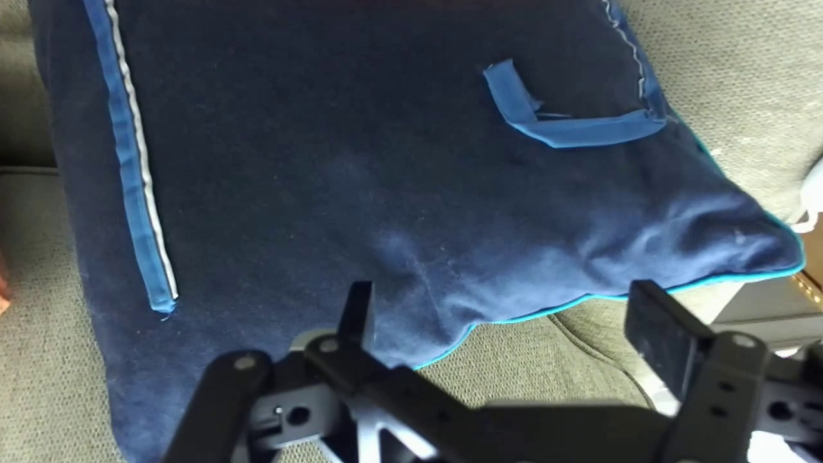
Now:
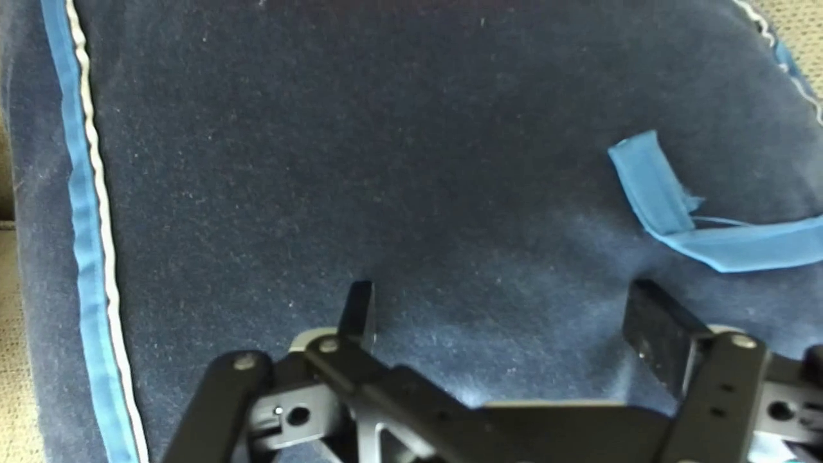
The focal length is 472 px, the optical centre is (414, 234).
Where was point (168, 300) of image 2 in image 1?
[188, 180]
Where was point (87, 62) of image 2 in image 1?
[116, 16]
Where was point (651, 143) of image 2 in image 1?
[509, 66]
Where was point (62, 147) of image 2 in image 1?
[98, 81]
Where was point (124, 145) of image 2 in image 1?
[151, 75]
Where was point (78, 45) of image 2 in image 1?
[108, 4]
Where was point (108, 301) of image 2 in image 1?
[144, 183]
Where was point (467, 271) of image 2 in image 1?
[394, 152]
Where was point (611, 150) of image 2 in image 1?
[484, 72]
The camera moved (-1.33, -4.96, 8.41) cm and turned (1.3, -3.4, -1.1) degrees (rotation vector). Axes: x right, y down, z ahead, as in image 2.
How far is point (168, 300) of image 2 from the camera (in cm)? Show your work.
Match in image 1: (188, 180)
Lens distortion: small
Corrected for the turn = (188, 180) rotated by (-1.3, 3.4, 1.1) degrees = (223, 188)
Parallax in y = 188 − 300 = -112 px
Pixels from centre = 188 − 234 = -46 px
Depth = (focal length × move down − pixels from centre × move ahead) ÷ parallax = (472 × (-4.96) − (-46) × 8.41) ÷ (-112) = (-2341.12 − (-386.86)) ÷ (-112) = -1954.26 ÷ (-112) = 17.4 cm
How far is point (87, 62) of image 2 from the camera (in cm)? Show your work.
Match in image 1: (116, 16)
Lens distortion: small
Corrected for the turn = (116, 16) rotated by (-1.3, 3.4, 1.1) degrees = (160, 31)
Parallax in x = 160 − 87 = 73 px
Pixels from centre = 160 − 414 = -254 px
Depth = (focal length × move right − pixels from centre × move ahead) ÷ parallax = (472 × (-1.33) − (-254) × 8.41) ÷ 73 = (-627.76 − (-2136.14)) ÷ 73 = 1508.38 ÷ 73 = 20.7 cm
